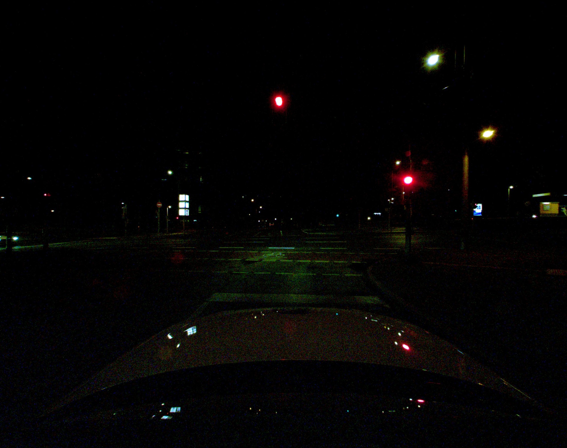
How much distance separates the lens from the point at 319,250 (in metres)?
12.2

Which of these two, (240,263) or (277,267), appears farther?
(240,263)

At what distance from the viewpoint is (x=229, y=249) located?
41.6ft

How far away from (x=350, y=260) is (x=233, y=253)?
5.47m

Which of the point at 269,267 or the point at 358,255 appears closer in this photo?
the point at 269,267

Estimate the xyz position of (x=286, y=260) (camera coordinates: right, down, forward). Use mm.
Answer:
(145, 1424, 9159)

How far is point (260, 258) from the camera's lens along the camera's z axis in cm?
984

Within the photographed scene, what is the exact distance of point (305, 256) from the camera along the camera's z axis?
10464 millimetres

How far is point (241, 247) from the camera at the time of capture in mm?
13558

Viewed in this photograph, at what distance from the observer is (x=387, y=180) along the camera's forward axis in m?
48.0

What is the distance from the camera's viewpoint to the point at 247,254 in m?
10.8

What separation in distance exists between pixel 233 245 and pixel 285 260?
253 inches

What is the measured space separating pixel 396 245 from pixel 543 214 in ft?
110

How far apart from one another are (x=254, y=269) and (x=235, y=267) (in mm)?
806

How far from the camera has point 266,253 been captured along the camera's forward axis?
11203 millimetres

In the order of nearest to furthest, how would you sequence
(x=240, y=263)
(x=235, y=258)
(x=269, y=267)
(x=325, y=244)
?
1. (x=269, y=267)
2. (x=240, y=263)
3. (x=235, y=258)
4. (x=325, y=244)

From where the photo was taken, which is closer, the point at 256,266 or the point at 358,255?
the point at 256,266

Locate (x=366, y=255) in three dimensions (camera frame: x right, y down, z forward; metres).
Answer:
(3.76, 1.41, 10.49)

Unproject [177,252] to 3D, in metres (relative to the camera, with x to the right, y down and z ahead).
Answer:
(-5.38, 1.41, 11.95)

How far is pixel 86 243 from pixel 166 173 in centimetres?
4247

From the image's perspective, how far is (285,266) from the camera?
311 inches

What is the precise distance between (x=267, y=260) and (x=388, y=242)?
9.90 meters

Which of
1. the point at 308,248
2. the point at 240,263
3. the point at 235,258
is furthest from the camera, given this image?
the point at 308,248
